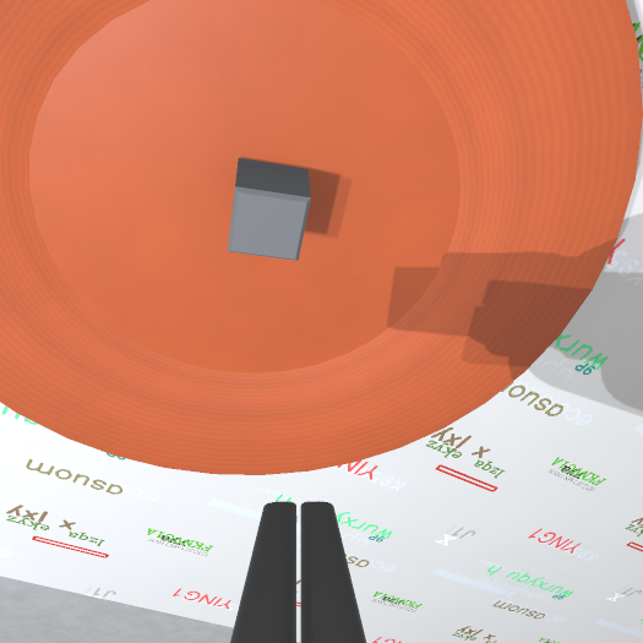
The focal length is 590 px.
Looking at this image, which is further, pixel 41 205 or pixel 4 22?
pixel 41 205

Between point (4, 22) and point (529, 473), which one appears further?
point (529, 473)

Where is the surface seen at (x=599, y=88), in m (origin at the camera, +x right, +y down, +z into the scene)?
(0.082, -0.068, 0.174)

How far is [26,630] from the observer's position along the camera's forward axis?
2060 millimetres

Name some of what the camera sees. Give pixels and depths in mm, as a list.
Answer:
- cube (270, 210): 178 mm
- plate (408, 227): 212 mm

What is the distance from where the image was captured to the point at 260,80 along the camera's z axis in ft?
0.578

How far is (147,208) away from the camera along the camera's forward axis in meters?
0.200

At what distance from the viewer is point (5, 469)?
287mm

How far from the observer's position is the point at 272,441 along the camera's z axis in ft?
0.873

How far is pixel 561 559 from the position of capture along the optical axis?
376 mm

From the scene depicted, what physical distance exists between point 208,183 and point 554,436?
0.696 feet

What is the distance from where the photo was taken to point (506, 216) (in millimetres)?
206

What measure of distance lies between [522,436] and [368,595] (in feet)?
0.555

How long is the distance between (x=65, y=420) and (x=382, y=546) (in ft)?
0.660

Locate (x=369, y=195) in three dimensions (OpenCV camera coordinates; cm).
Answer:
(1.6, -4.3, 20.3)

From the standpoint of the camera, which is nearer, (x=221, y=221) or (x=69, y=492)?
(x=221, y=221)

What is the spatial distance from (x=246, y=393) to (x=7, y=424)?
11.1 centimetres

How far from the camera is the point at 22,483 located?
29.4cm
